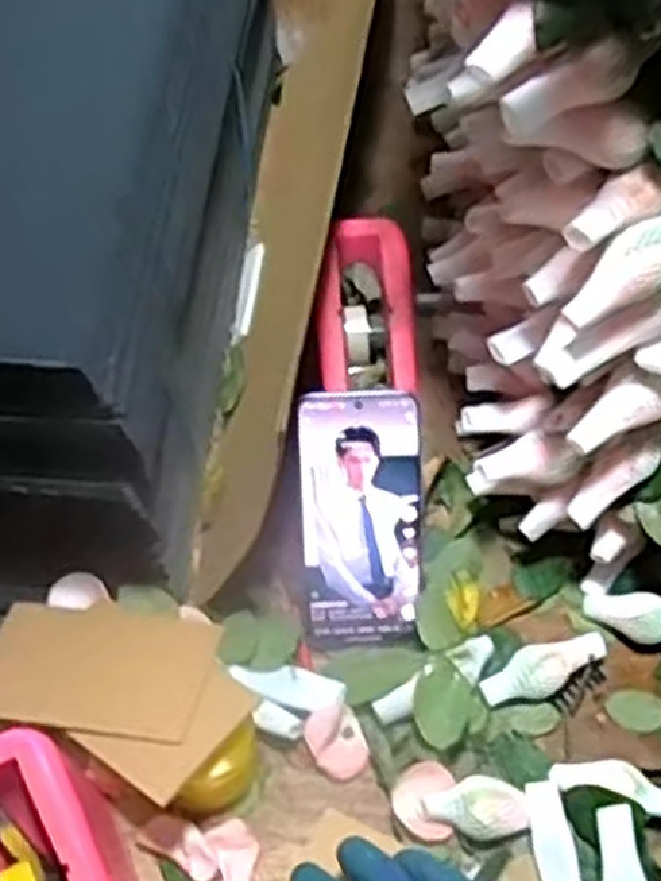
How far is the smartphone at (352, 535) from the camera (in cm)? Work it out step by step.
Edges: (357, 390), (366, 645)
Real size across the line of sight ≈ 15.5 cm
Size in pixels = √((366 − 357)² + (645 − 390)²) = 255 px
Focal length ≈ 1080 px
Distance from the camera = focal length × real size / size in pixels = 1080 × 15.5 / 255 = 65.6 cm
